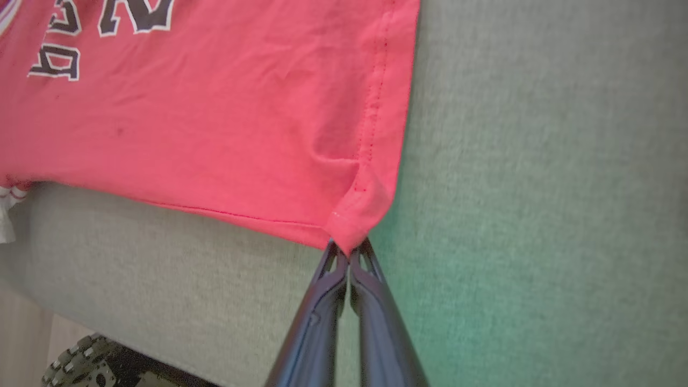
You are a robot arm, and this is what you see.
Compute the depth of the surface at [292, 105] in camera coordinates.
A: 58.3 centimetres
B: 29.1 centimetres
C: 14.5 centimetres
C
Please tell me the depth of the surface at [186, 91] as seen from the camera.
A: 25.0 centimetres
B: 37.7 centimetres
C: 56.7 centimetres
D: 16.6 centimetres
D
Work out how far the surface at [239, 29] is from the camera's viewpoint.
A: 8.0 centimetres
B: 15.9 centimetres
B
